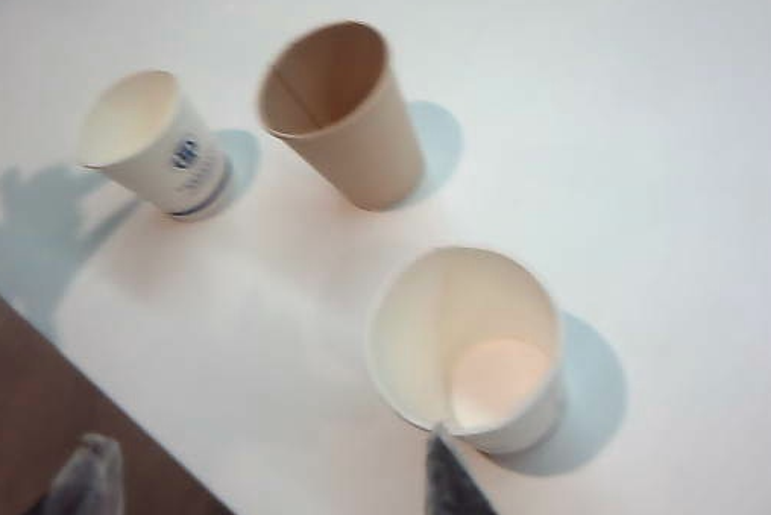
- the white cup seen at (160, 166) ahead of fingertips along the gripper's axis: 277 mm
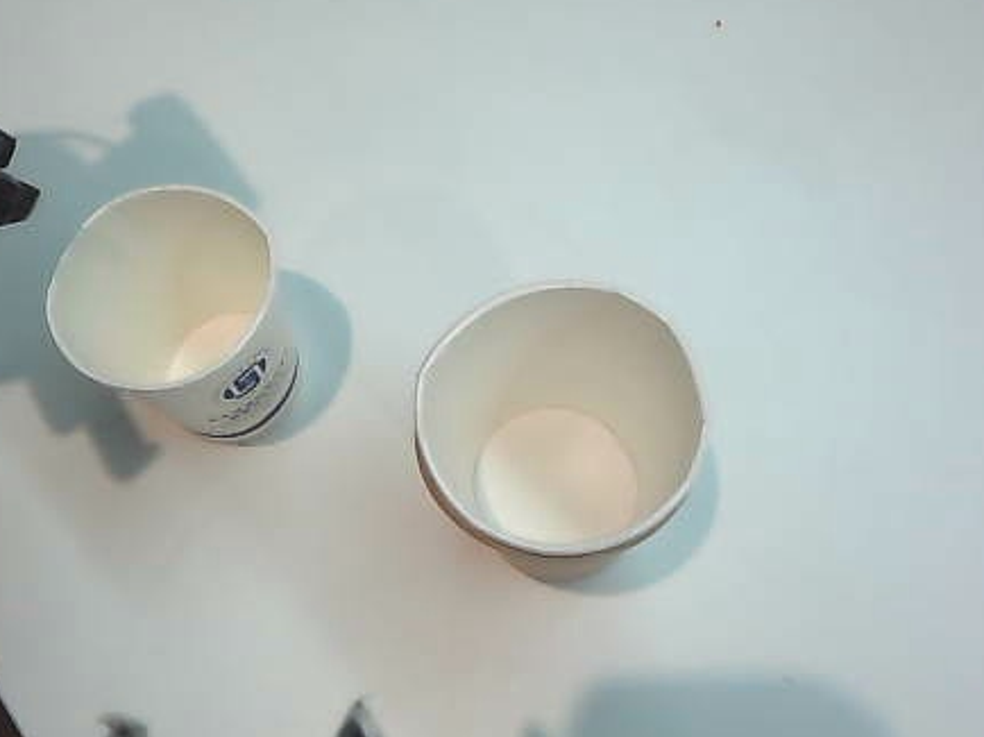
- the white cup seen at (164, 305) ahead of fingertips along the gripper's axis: 265 mm
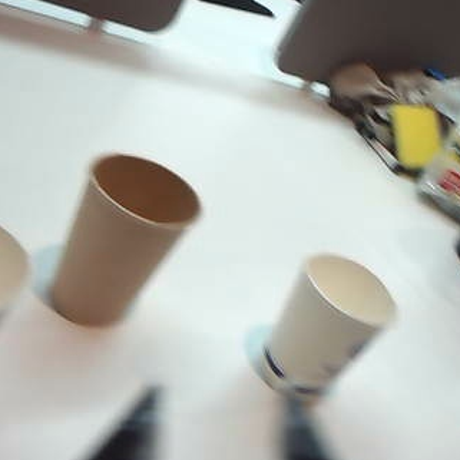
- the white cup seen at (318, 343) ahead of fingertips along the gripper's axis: 242 mm
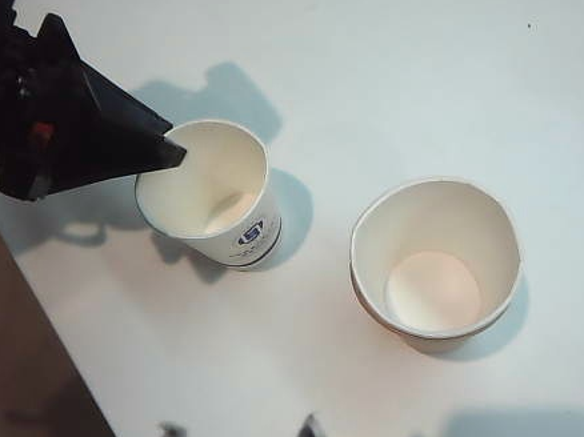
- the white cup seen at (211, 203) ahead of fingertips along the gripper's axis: 275 mm
